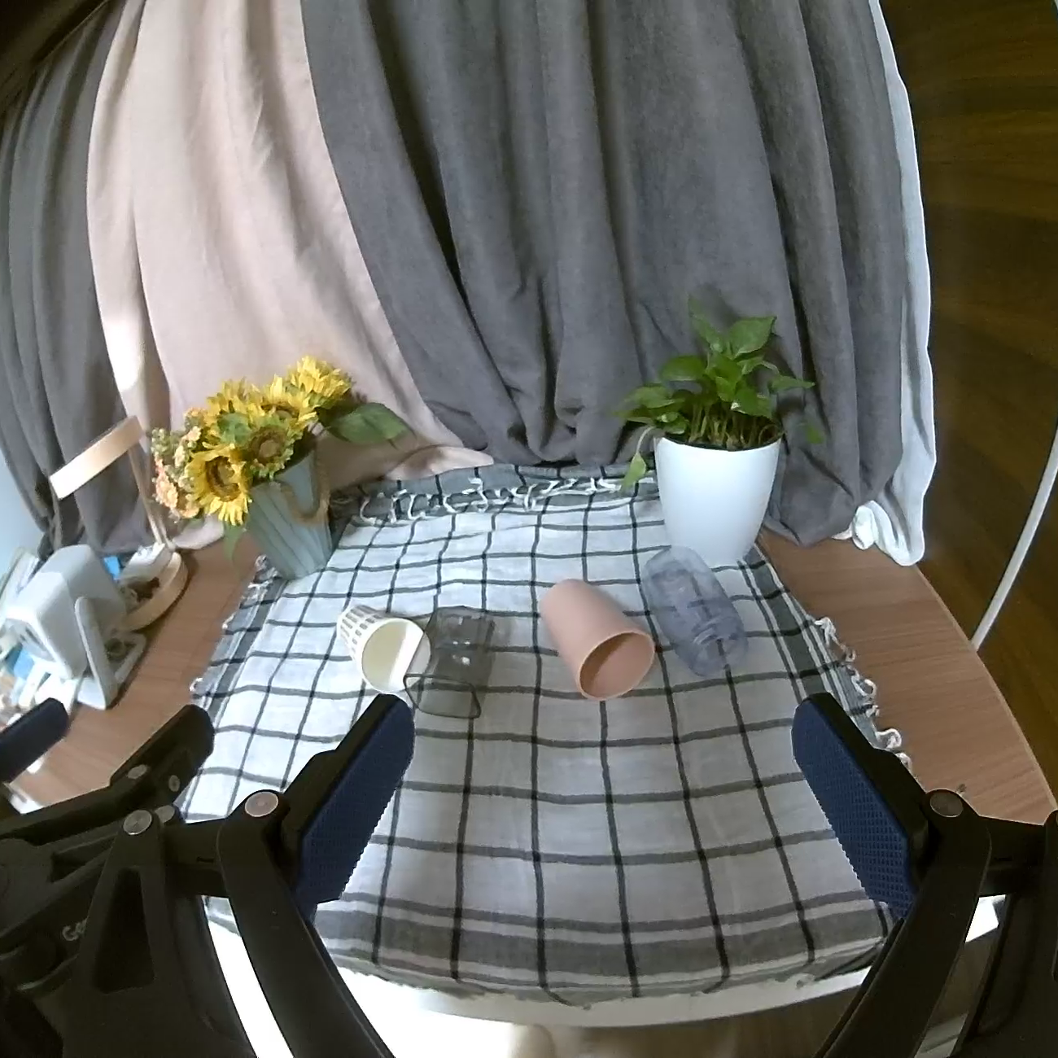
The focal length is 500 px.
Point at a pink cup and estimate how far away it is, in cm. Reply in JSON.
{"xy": [579, 618], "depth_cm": 42.4}
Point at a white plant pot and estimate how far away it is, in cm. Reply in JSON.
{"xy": [714, 494], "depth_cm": 50.0}
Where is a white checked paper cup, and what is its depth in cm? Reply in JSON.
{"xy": [384, 644], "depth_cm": 41.9}
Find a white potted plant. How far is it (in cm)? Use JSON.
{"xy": [710, 413], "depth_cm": 51.1}
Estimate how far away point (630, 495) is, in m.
0.689
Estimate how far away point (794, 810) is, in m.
0.319
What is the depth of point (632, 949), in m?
0.247
